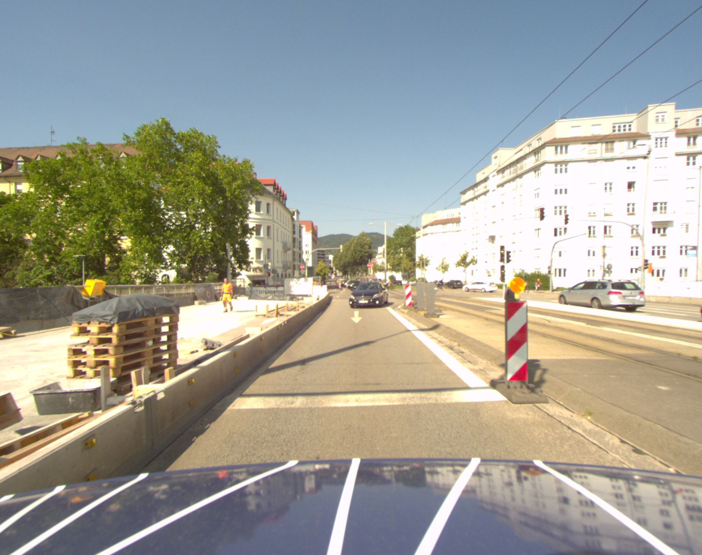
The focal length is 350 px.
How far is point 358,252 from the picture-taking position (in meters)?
63.3

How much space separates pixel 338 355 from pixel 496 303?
15.6m

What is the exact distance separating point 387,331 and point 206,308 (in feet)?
47.8

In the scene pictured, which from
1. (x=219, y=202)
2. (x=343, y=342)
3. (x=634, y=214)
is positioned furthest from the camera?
(x=634, y=214)

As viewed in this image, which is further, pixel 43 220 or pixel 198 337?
pixel 43 220

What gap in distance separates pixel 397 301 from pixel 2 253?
3959cm

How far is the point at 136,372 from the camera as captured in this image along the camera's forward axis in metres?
5.10

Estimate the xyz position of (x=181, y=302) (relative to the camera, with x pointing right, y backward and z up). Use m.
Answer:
(-11.24, -23.59, -1.69)

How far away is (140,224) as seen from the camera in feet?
98.5

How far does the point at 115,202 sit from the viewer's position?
2960 centimetres

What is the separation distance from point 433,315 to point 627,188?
1905 inches

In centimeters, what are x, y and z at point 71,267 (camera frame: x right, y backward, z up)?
(-2451, -3143, 86)

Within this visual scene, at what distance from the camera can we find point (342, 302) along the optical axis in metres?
25.4

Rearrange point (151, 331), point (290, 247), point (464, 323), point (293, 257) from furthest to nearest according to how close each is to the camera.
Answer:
point (293, 257)
point (290, 247)
point (464, 323)
point (151, 331)

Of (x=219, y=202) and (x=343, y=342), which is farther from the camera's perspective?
(x=219, y=202)

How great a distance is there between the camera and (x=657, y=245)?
45.1 metres

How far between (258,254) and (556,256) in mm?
41696

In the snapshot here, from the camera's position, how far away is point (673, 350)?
274 inches

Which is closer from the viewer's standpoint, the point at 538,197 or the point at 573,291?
the point at 573,291

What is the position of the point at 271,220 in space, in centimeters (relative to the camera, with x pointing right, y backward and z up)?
(-1195, -5321, 846)

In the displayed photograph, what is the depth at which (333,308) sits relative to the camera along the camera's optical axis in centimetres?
2050

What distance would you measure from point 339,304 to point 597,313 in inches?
555

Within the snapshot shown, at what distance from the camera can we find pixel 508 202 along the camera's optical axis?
5756 cm
